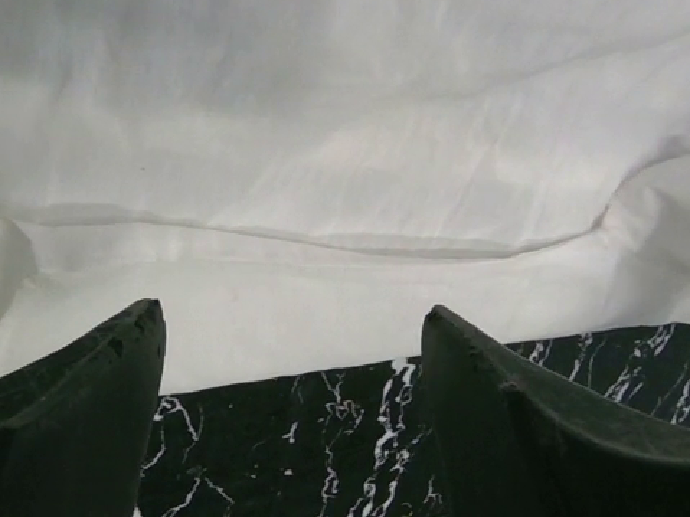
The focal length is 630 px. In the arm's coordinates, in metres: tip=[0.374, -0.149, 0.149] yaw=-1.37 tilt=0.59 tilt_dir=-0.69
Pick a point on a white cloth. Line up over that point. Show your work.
White cloth: pixel (287, 107)
Spot straight below the gripper: (143, 136)
Gap right in the picture: about 0.061 m
Gap up in the picture: about 0.005 m
Picture right, in the arm's axes = (cos(yaw), sin(yaw)) = (cos(-1.37), sin(-1.37)) = (0.199, -0.980)
Picture up, in the arm's axes = (-sin(yaw), cos(yaw)) = (0.980, 0.199)
Move = gap right * picture right + gap up * picture up = 0.061 * (0.199, -0.980) + 0.005 * (0.980, 0.199) = (0.017, -0.059) m
Target = tip + move = (0.374, -0.149) + (0.017, -0.059) = (0.391, -0.208) m
Distance to move = sqrt(0.017^2 + (-0.059)^2) = 0.061 m
Lined up to begin with (within 0.02 m)? 0.061 >= 0.02, so no
